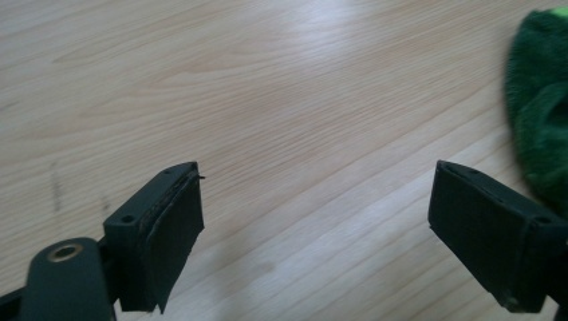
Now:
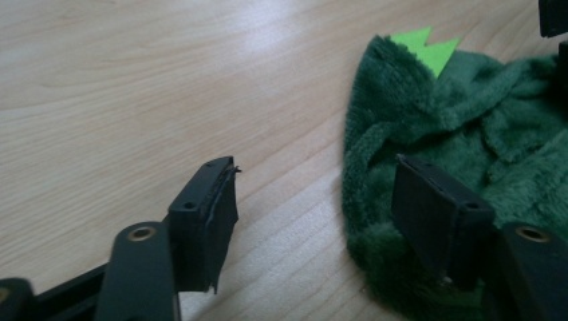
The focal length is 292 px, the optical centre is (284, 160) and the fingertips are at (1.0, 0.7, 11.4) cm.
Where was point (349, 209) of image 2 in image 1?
[525, 157]
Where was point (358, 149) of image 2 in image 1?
[536, 104]
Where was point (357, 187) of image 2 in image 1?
[536, 136]
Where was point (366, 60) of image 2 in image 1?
[524, 33]
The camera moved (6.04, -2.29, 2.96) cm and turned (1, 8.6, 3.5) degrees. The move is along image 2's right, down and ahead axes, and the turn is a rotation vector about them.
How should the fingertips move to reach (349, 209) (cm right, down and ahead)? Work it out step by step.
Match in image 1: (525, 157)
Lens distortion: small
Corrected for the turn = (525, 157) rotated by (-1, -8.6, -3.5) degrees = (459, 150)
Shift in x = 459 - 349 = 110 px
Pixels from centre = 459 - 284 = 175 px
Depth = (focal length * move right - pixels from centre * move ahead) / shift = (292 * 6.04 - 175 * 2.96) / 110 = (1763.68 - 518) / 110 = 1245.68 / 110 = 11.3 cm
Right of the camera = (x - centre x) * depth / focal length = (349 - 284) * 11.3 / 292 = 2.5 cm
Down from the camera = (y - centre y) * depth / focal length = (209 - 160) * 11.3 / 292 = 1.9 cm
From the fingertips = (right, down, depth) - fingertips = (2.5, 1.9, 11.3) - (1.0, 0.7, 11.4) = (1.5, 1.2, -0.1) cm
Between the fingers? maybe
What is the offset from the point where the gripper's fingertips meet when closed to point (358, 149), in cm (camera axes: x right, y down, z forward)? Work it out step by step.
Match in image 1: (536, 104)
Lens distortion: small
Corrected for the turn = (536, 104) rotated by (-1, -8.6, -3.5) degrees = (464, 102)
Shift in x = 464 - 358 = 106 px
Pixels from centre = 464 - 284 = 180 px
Depth = (focal length * move right - pixels from centre * move ahead) / shift = (292 * 6.04 - 180 * 2.96) / 106 = (1763.68 - 532.8) / 106 = 1230.88 / 106 = 11.6 cm
Right of the camera = (x - centre x) * depth / focal length = (358 - 284) * 11.6 / 292 = 2.9 cm
Down from the camera = (y - centre y) * depth / focal length = (149 - 160) * 11.6 / 292 = -0.4 cm
From the fingertips = (right, down, depth) - fingertips = (2.9, -0.4, 11.6) - (1.0, 0.7, 11.4) = (1.9, -1.1, 0.2) cm
Between the fingers? maybe
